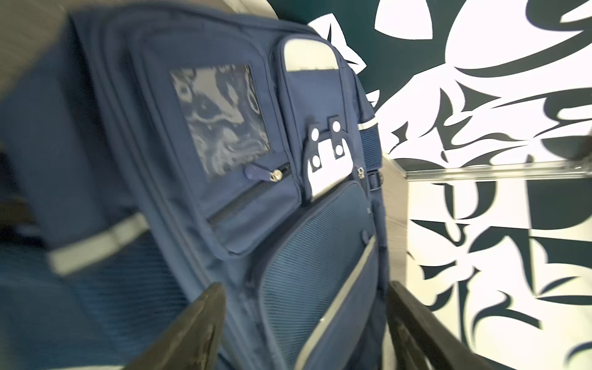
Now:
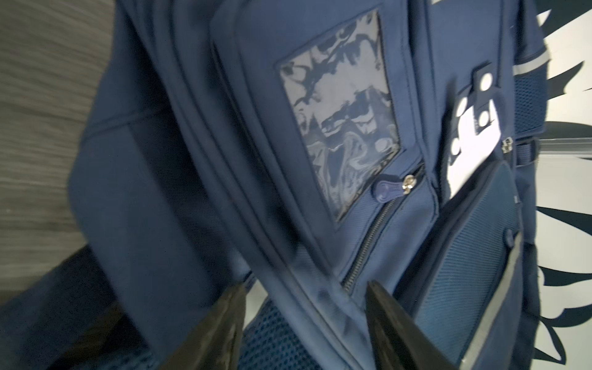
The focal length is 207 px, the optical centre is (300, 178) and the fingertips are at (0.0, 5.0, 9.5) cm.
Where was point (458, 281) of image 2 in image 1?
[316, 252]
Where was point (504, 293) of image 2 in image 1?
[357, 275]
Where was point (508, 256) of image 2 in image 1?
[364, 250]
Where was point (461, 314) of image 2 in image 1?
[320, 279]
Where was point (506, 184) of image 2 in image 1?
[359, 198]
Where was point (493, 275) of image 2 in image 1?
[351, 259]
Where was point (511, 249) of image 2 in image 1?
[366, 245]
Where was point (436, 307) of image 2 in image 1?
[294, 265]
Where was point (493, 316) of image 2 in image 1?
[348, 290]
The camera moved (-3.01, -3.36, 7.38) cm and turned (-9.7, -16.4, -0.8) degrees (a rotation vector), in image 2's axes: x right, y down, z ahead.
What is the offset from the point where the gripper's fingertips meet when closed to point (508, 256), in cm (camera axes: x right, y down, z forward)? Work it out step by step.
Same point in image 1: (364, 250)
Lens distortion: small
Corrected for the turn = (364, 250) rotated by (9.7, 16.4, 0.8) degrees = (431, 221)
Disparity in x = 431 - 508 = -77 px
Pixels from centre = 431 - 300 = 131 px
Depth = (focal length * move right - pixels from centre * move ahead) / disparity = (207 * (-3.01) - 131 * 7.38) / (-77) = (-623.07 - 966.78) / (-77) = -1589.85 / (-77) = 20.6 cm
Right of the camera ≈ 20.7 cm
Down from the camera ≈ 7.3 cm
From the fingertips = (right, down, depth) - fingertips = (20.7, 7.3, 20.6) - (0.0, 5.0, 9.5) = (20.7, 2.3, 11.1) cm
Would the fingertips close on that exact spot? no
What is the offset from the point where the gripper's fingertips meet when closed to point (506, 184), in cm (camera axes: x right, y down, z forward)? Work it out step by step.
Same point in image 1: (359, 198)
Lens distortion: small
Corrected for the turn = (359, 198) rotated by (9.7, 16.4, 0.8) degrees = (431, 164)
Disparity in x = 431 - 506 = -75 px
Pixels from centre = 431 - 300 = 131 px
Depth = (focal length * move right - pixels from centre * move ahead) / disparity = (207 * (-3.01) - 131 * 7.38) / (-75) = (-623.07 - 966.78) / (-75) = -1589.85 / (-75) = 21.2 cm
Right of the camera = (x - centre x) * depth / focal length = (506 - 300) * 21.2 / 207 = 21.1 cm
Down from the camera = (y - centre y) * depth / focal length = (184 - 178) * 21.2 / 207 = 0.6 cm
From the fingertips = (right, down, depth) - fingertips = (21.1, 0.6, 21.2) - (0.0, 5.0, 9.5) = (21.1, -4.4, 11.7) cm
Would the fingertips close on that exact spot? no
